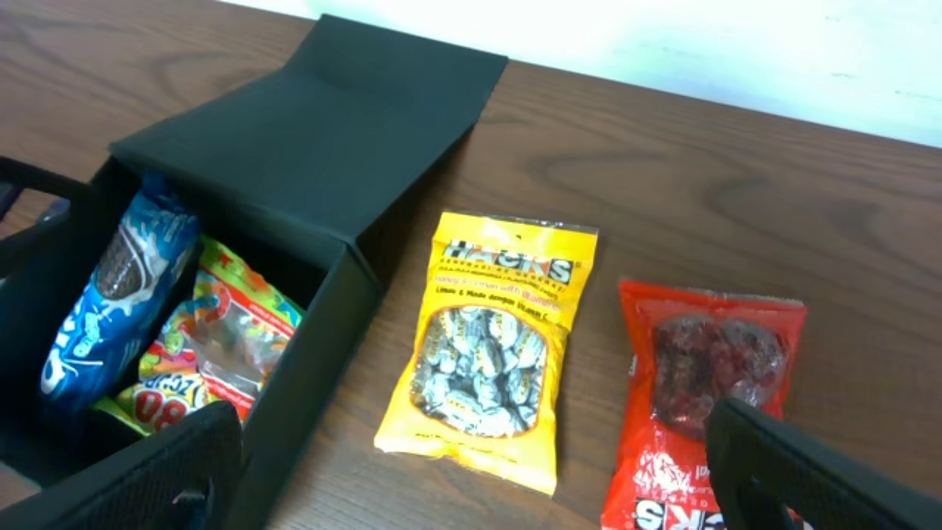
### To get the crinkly yellow packet at (468, 414) sliding toward the red snack packet at (714, 339), which side of it do I hit, left or right, camera view?
Left.

### To slide the crinkly yellow packet at (468, 414) horizontally in the image until it touches the red snack packet at (714, 339), which way does the crinkly yellow packet at (468, 414) move, right or left?
Right.

